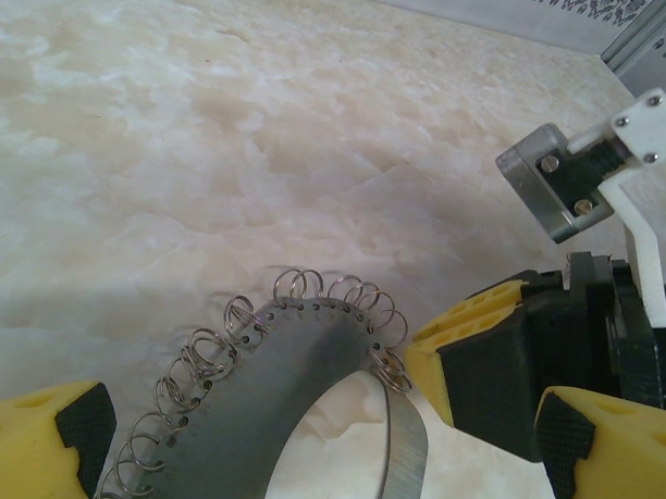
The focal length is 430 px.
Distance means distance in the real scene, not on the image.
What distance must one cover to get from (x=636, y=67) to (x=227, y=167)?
754mm

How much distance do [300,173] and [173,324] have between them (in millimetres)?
139

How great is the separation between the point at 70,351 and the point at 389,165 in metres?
0.25

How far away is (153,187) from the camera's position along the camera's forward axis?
0.814 feet

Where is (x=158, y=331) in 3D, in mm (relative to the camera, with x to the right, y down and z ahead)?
(-85, 40, 205)

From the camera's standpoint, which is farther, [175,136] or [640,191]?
[640,191]

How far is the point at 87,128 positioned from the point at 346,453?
0.24m

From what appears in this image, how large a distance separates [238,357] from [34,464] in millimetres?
144

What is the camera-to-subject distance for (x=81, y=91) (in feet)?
0.87

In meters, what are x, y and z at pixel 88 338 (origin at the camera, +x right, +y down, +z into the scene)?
(-0.112, 0.041, 0.192)

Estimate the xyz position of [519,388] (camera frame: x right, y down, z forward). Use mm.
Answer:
(70, 52, 161)

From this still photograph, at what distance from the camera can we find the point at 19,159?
22.6cm

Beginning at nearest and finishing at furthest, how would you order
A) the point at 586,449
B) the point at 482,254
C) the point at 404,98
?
the point at 586,449, the point at 482,254, the point at 404,98

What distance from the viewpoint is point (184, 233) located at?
0.24 metres

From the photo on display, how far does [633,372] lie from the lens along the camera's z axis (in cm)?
13.0

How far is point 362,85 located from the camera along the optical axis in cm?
38.7

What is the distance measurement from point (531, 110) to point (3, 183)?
494 mm

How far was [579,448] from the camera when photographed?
81mm

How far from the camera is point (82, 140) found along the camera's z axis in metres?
0.25

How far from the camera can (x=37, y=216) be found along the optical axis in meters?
0.21

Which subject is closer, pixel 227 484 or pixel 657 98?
pixel 657 98

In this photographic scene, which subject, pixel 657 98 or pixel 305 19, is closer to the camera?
pixel 657 98

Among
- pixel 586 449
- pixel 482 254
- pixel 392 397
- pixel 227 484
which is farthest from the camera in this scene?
pixel 482 254
